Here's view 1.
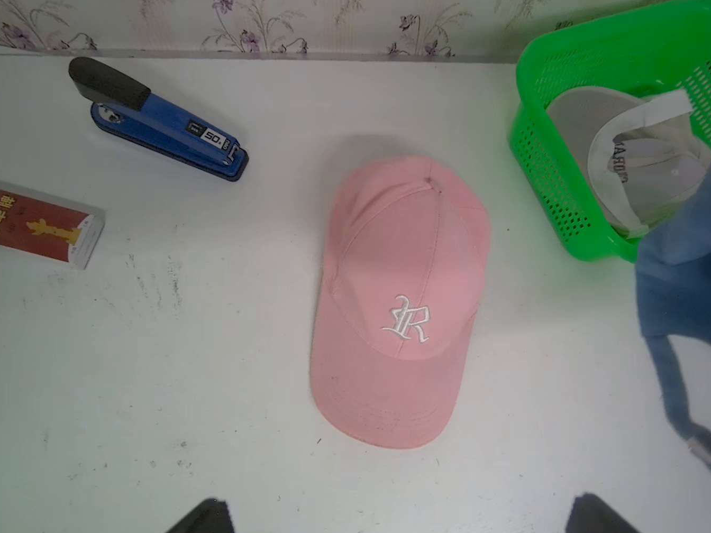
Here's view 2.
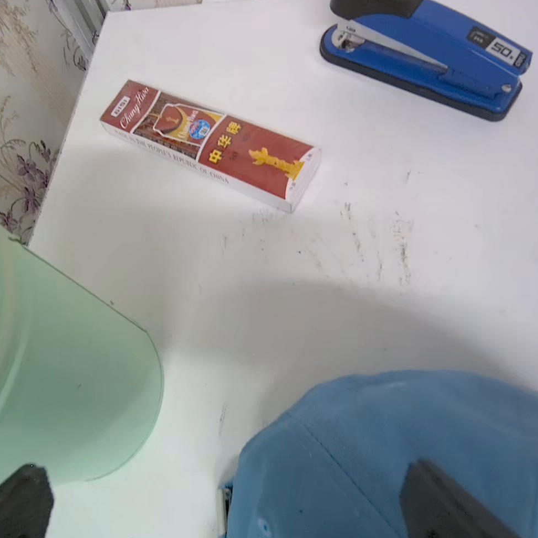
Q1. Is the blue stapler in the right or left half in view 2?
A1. Right

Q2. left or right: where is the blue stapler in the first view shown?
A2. Left

